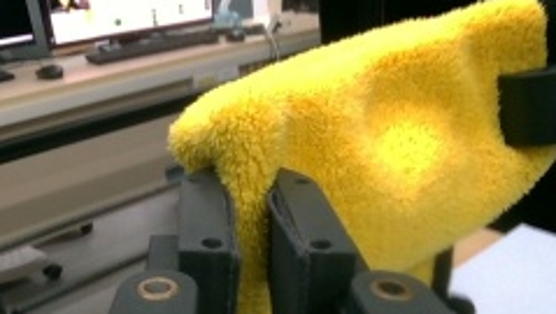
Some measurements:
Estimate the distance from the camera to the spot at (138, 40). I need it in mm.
About 1720 mm.
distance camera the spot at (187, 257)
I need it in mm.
The camera is 76 mm from the spot at (187, 257).
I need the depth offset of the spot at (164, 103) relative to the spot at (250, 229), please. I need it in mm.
Roughly 1037 mm farther from the camera.
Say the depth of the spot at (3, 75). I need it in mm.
1357 mm, roughly.
